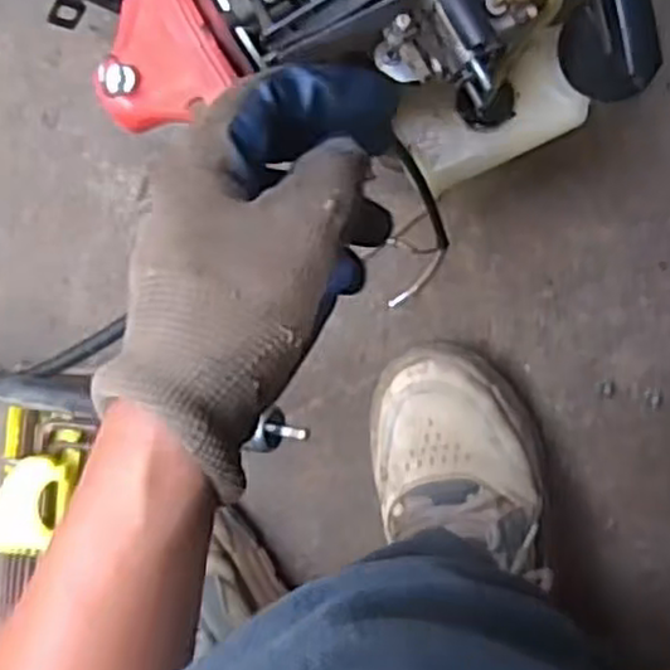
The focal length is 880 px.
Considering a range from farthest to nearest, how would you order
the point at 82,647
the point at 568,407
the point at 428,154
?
the point at 568,407 → the point at 428,154 → the point at 82,647

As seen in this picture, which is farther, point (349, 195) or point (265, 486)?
point (265, 486)

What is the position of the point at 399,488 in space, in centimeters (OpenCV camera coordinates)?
(4.1, 9.3, 54.8)

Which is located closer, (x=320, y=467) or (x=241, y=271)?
(x=241, y=271)

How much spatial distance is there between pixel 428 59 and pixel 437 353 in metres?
0.258

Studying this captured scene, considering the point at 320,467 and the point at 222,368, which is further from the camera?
the point at 320,467

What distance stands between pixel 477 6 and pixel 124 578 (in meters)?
0.225

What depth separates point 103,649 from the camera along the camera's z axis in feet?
0.866

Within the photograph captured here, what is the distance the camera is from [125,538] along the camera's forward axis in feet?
0.879

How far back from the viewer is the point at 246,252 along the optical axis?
0.272m

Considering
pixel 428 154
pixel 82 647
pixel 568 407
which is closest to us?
pixel 82 647

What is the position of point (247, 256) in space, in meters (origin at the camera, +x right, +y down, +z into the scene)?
(-0.026, -0.024, 0.272)

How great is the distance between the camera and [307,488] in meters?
0.630

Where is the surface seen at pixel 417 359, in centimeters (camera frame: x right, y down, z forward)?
(5.3, 1.5, 56.3)

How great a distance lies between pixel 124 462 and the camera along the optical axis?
0.271 m

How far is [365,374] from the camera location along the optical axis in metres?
0.613

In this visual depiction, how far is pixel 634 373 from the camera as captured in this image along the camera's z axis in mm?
581

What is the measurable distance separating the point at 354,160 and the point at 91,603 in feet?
0.525

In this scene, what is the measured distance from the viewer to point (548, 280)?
58.4 centimetres

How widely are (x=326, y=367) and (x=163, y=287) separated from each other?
347 millimetres

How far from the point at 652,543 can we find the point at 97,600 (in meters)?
0.427

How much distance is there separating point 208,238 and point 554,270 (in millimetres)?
362

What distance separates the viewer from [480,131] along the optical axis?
43.4 centimetres
